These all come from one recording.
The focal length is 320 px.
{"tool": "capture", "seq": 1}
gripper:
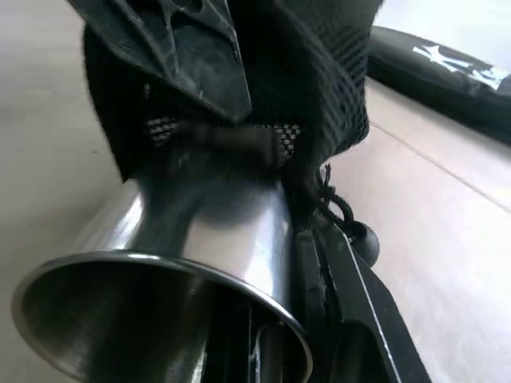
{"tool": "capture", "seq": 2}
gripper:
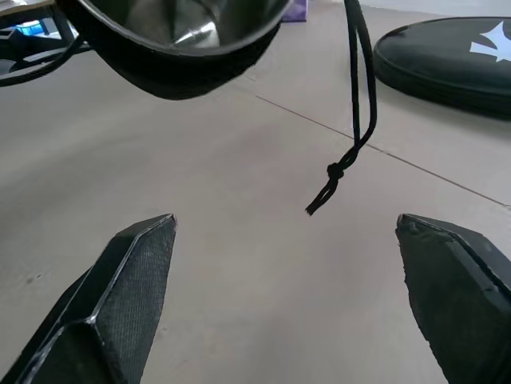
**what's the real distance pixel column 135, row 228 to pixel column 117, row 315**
2.6 cm

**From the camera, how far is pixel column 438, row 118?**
26.3 cm

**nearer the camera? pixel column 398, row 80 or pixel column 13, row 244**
pixel column 13, row 244

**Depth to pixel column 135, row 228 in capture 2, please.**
8.2 cm

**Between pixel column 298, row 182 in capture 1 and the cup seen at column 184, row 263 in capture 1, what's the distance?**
4.1 cm

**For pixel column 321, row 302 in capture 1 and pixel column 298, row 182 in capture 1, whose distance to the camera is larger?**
pixel column 298, row 182 in capture 1

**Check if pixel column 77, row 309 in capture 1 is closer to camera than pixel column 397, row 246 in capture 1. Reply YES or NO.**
YES

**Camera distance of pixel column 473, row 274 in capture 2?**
6.4 cm

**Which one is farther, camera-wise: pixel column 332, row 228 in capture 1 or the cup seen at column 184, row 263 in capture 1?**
pixel column 332, row 228 in capture 1

